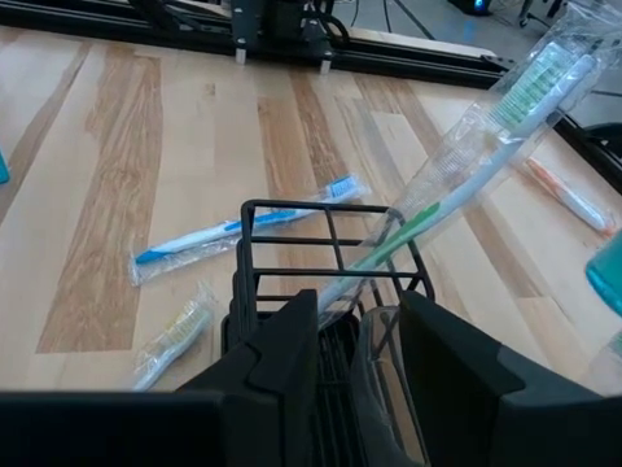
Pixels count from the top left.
Prompt: Camera-to-point (279, 26) range?
Response: ~51.2 centimetres.

Prompt: How far is point (461, 219) to point (180, 309)?
Response: ~25.1 centimetres.

Prompt: Point (323, 366) — depth?
Response: ~23.8 centimetres.

Prompt: Please compare point (65, 30) and point (461, 219) and say which is nearer to the camera.
Response: Point (461, 219).

Prompt: How far away from the viewer does point (198, 61) sit?
Response: ~49.5 centimetres.

Prompt: closer one? point (582, 136) / point (180, 309)
Response: Point (180, 309).

Prompt: I need the actual distance from point (323, 366) to point (279, 26), not the on-screen one.
Response: ~42.9 centimetres.

